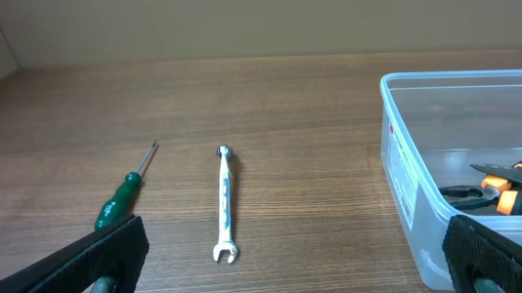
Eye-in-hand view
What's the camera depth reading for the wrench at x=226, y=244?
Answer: 27.0cm
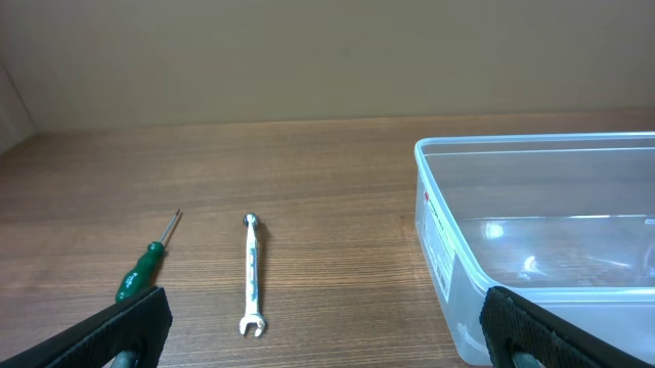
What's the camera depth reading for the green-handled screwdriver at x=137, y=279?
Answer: 29.6cm
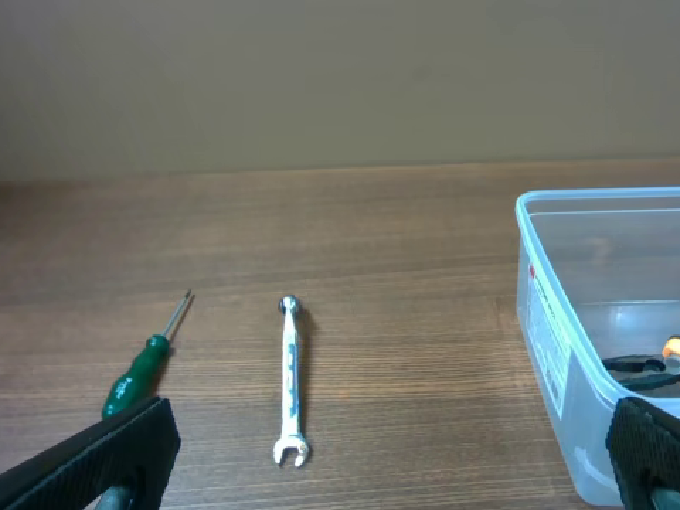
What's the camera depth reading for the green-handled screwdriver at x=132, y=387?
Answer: 29.7cm
